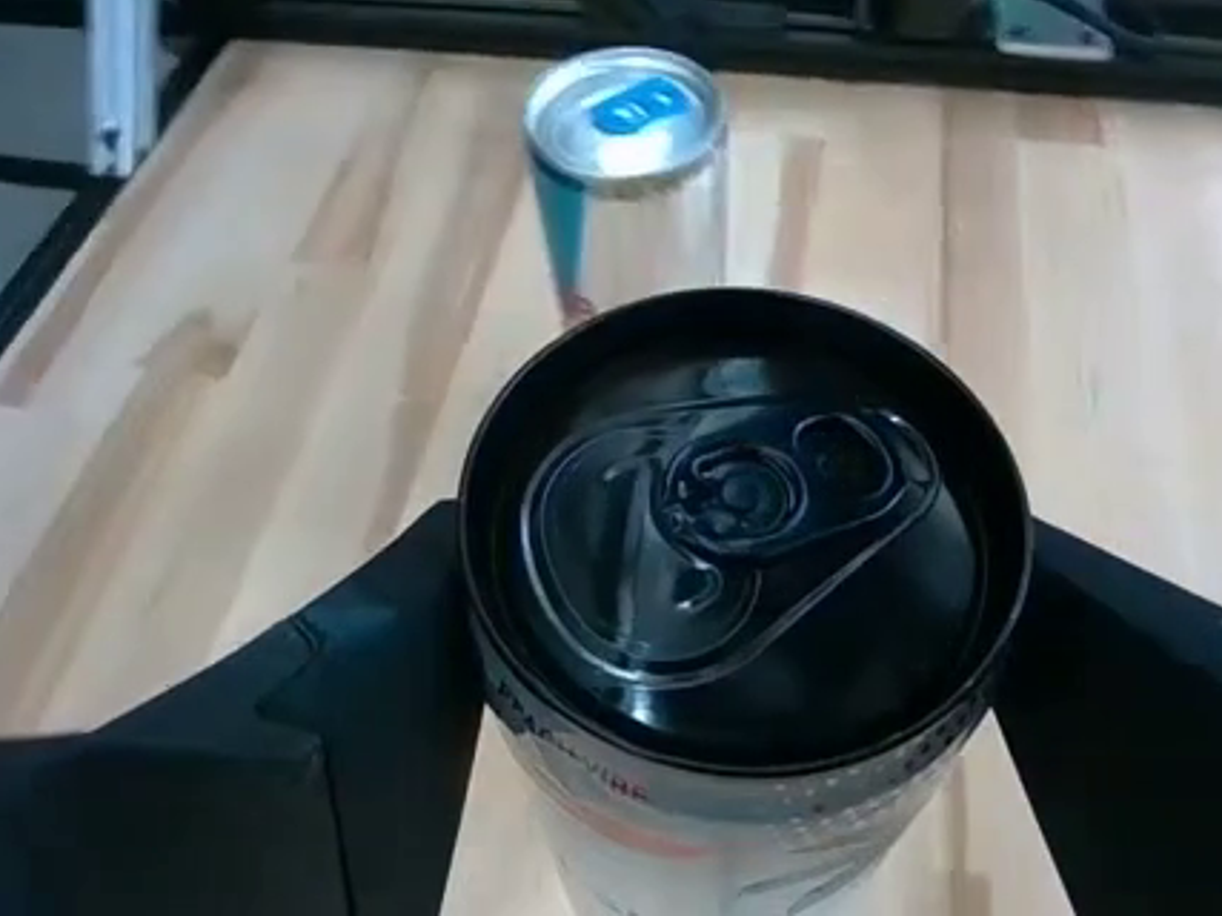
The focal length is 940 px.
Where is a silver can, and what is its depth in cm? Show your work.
Pixel: (625, 124)
Edges: (536, 195), (724, 160)
Span in the image = √((724 - 536)² + (195 - 160)²) = 191 px
Real span ≈ 5.0 cm
Depth = focal length × real span / span in the image = 940 × 5.0 / 191 = 24.6 cm
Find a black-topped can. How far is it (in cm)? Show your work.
Pixel: (745, 510)
Edges: (473, 602), (1020, 602)
Span in the image = 1020 - 473 = 547 px
Real span ≈ 4.9 cm
Depth = focal length × real span / span in the image = 940 × 4.9 / 547 = 8.4 cm
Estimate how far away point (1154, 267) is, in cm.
37.9
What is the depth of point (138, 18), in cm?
43.5
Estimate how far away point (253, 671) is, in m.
0.066
